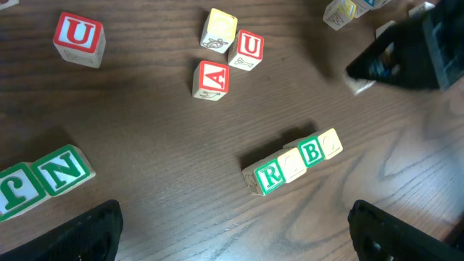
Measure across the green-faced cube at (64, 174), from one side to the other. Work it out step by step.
Physical size ≈ 3.1 cm
Edge pixels: (52, 152), (73, 188)
Size in the image = √((73 − 52)² + (188 − 152)²) = 42 px
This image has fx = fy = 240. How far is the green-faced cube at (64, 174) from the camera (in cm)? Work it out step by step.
Distance = focal length × physical size / size in the image = 240 × 3.1 / 42 = 17.7 cm
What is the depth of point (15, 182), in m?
0.162
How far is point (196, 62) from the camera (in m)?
0.262
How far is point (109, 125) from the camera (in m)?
0.218
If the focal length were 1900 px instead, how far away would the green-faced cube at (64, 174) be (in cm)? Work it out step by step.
Distance = focal length × physical size / size in the image = 1900 × 3.1 / 42 = 140.2 cm
